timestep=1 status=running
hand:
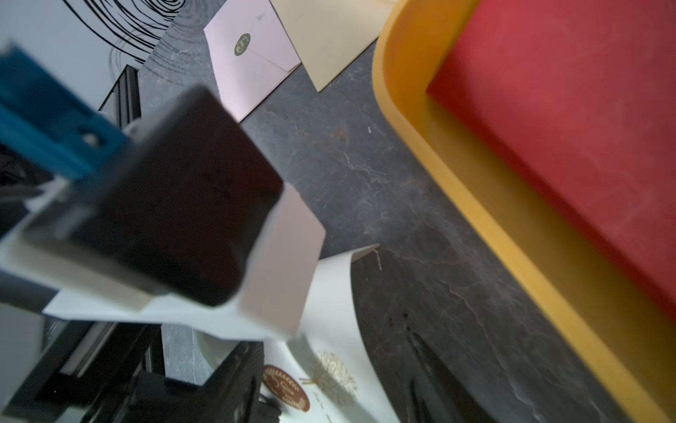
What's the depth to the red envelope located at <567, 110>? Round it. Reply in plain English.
The distance from the camera to the red envelope located at <567, 110> is 10 centimeters.
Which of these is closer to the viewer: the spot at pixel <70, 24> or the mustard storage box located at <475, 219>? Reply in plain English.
Looking at the spot at pixel <70, 24> and the mustard storage box located at <475, 219>, the camera sits closer to the mustard storage box located at <475, 219>.
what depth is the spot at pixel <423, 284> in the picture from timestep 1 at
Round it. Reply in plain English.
The spot at pixel <423, 284> in the picture from timestep 1 sits 14 centimeters from the camera.
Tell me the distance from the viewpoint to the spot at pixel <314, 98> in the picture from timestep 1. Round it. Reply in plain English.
The estimated depth of the spot at pixel <314, 98> in the picture from timestep 1 from the camera is 22 centimeters.
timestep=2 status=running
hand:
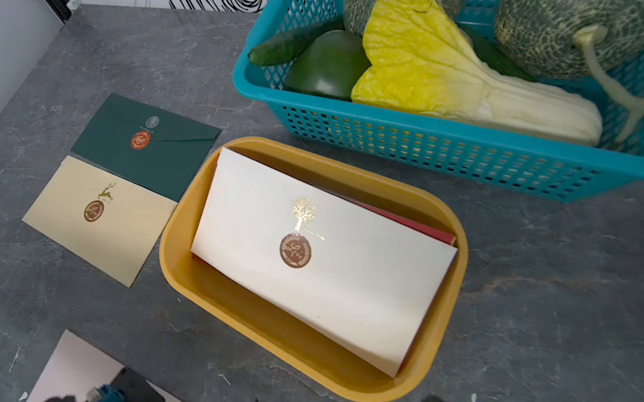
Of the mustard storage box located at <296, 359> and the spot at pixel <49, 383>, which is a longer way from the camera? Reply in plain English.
In terms of distance to the camera, between the mustard storage box located at <296, 359> and the spot at pixel <49, 383> the larger belongs to the spot at pixel <49, 383>.
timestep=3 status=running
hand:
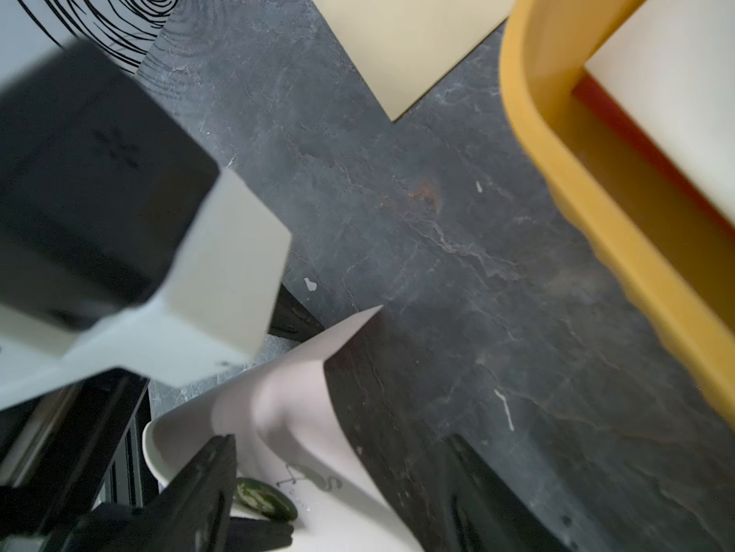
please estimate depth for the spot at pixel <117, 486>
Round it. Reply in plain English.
The distance from the camera to the spot at pixel <117, 486> is 24 centimeters.
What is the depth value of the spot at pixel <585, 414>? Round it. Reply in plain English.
The spot at pixel <585, 414> sits 12 centimeters from the camera.
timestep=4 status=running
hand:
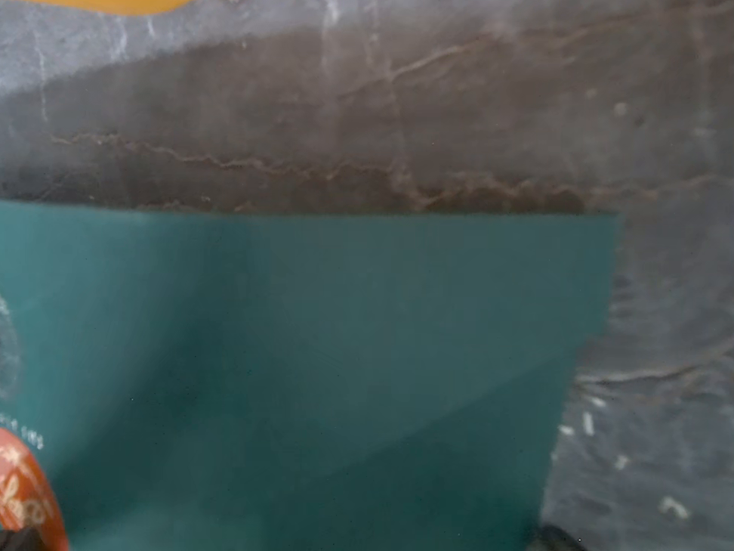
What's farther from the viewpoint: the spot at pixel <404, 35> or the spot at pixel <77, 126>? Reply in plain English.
Out of the spot at pixel <404, 35> and the spot at pixel <77, 126>, the one further from the camera is the spot at pixel <77, 126>.
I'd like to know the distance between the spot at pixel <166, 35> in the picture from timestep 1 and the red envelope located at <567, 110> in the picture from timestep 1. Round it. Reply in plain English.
Measured point to point, the spot at pixel <166, 35> in the picture from timestep 1 and the red envelope located at <567, 110> in the picture from timestep 1 are 61 centimeters apart.
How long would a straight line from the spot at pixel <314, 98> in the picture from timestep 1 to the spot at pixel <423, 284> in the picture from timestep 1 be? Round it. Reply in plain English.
The distance of the spot at pixel <314, 98> in the picture from timestep 1 from the spot at pixel <423, 284> in the picture from timestep 1 is about 17 centimeters.
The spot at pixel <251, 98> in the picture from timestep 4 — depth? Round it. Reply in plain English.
Along the camera's viewing axis, the spot at pixel <251, 98> in the picture from timestep 4 is 10 centimeters out.
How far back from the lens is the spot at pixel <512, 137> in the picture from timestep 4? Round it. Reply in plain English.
The spot at pixel <512, 137> in the picture from timestep 4 appears at a camera distance of 9 centimeters.
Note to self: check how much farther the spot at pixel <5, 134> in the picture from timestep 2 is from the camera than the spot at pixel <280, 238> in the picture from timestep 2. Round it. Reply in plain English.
The depth gap between the spot at pixel <280, 238> in the picture from timestep 2 and the farther spot at pixel <5, 134> in the picture from timestep 2 is 18 centimeters.
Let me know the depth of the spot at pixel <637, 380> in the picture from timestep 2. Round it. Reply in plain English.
The image puts the spot at pixel <637, 380> in the picture from timestep 2 at a depth of 31 centimeters.
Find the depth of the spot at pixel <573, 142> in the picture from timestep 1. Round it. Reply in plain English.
The camera is separated from the spot at pixel <573, 142> in the picture from timestep 1 by 10 centimeters.
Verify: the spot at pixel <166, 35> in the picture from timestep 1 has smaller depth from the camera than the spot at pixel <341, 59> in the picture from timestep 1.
no
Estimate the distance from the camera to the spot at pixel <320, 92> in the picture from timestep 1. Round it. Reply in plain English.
The z-distance from the camera to the spot at pixel <320, 92> in the picture from timestep 1 is 22 centimeters.
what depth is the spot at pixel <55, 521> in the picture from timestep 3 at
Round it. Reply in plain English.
Measured from the camera, the spot at pixel <55, 521> in the picture from timestep 3 is 9 centimeters away.
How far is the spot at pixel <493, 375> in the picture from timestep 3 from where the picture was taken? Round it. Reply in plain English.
From where the picture was taken, the spot at pixel <493, 375> in the picture from timestep 3 is about 13 centimeters away.
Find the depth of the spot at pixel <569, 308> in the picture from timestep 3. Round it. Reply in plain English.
The camera's distance to the spot at pixel <569, 308> in the picture from timestep 3 comes out to 13 centimeters.
